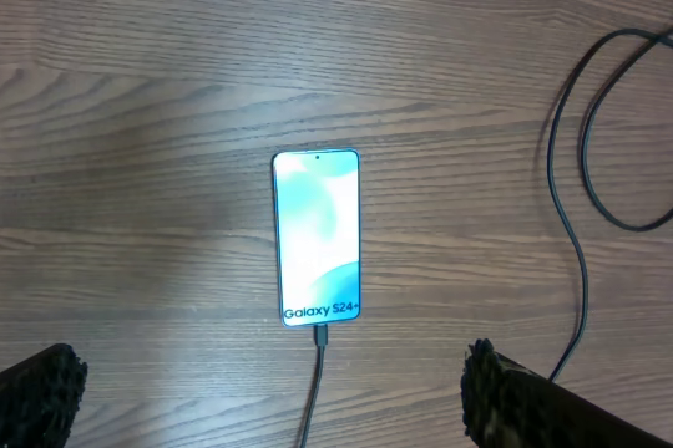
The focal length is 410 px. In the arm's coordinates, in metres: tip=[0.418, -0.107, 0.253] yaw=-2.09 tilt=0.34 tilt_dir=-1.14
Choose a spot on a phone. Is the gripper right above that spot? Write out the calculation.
Phone: at (317, 174)
Going straight down, the gripper lands at: (216, 209)
Gap right in the image ≈ 0.085 m
Gap up in the image ≈ 0.029 m
Image right, in the arm's axes = (cos(yaw), sin(yaw)) = (cos(-2.09), sin(-2.09)) = (-0.496, -0.868)
Image up, in the arm's axes = (-sin(yaw), cos(yaw)) = (0.868, -0.496)
Move = gap right × image right + gap up × image up = 0.085 × (-0.496, -0.868) + 0.029 × (0.868, -0.496) = (-0.017, -0.088) m
Goal = tip + move = (0.418, -0.107) + (-0.017, -0.088) = (0.401, -0.195) m
Length of the move = √((-0.017)² + (-0.088)²) = 0.090 m
Lined up (within 0.02 m)? 0.090 ≥ 0.02, so no
